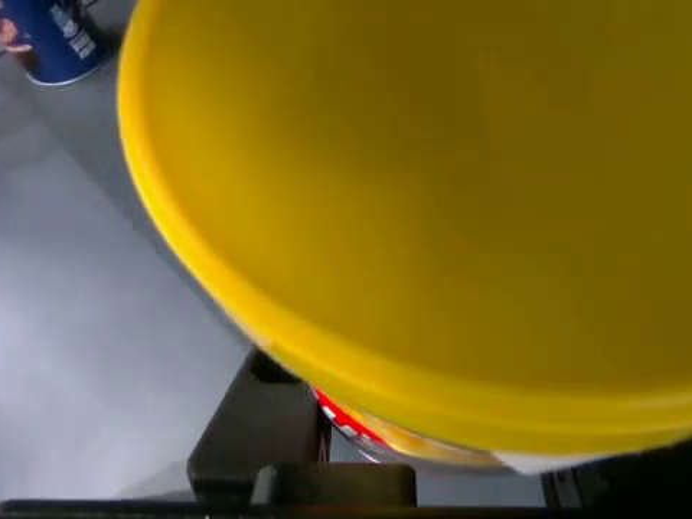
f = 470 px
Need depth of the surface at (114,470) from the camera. 245 mm.
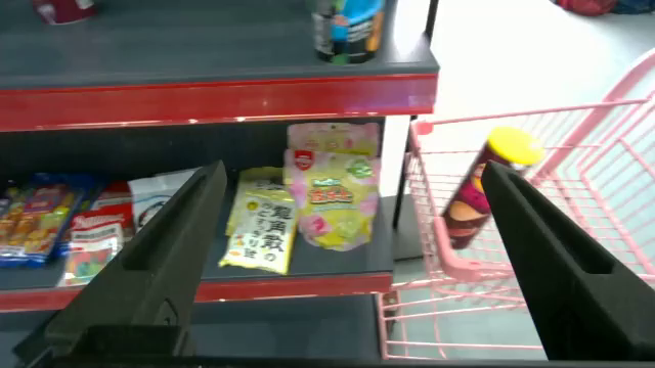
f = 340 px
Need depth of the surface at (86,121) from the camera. 344 mm.
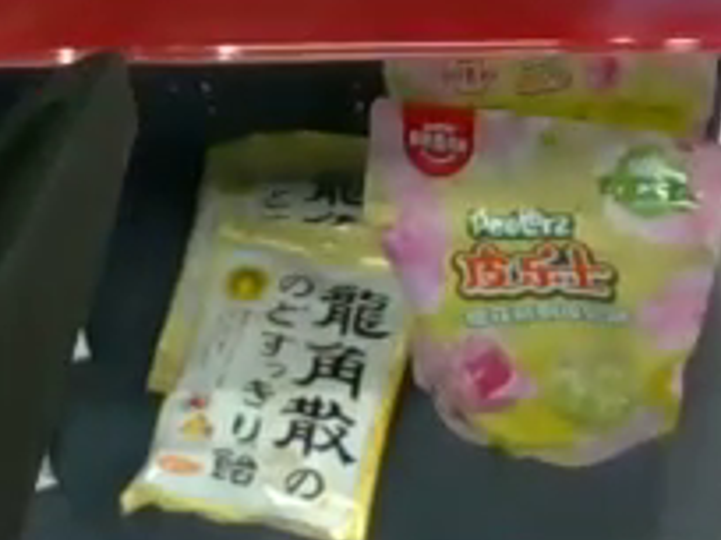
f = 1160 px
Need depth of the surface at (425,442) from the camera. 659 mm.
